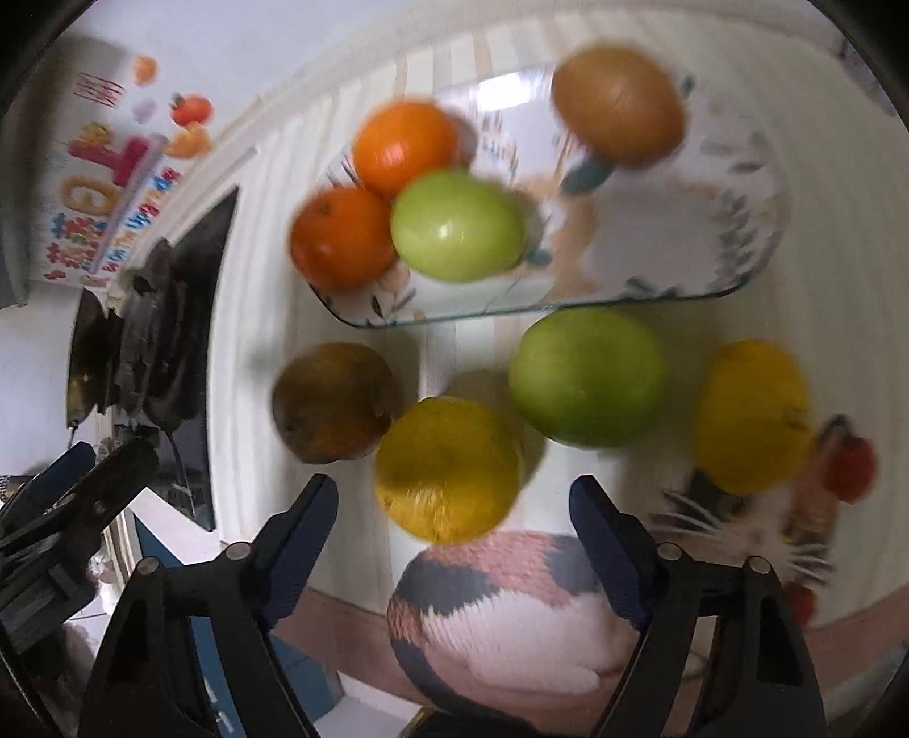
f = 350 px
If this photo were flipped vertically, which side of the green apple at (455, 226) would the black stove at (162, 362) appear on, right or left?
left
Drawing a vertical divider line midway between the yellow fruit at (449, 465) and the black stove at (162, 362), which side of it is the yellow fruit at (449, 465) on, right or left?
right
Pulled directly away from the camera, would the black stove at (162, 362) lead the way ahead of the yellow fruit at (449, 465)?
yes
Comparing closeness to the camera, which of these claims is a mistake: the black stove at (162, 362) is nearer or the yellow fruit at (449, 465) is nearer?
the black stove is nearer
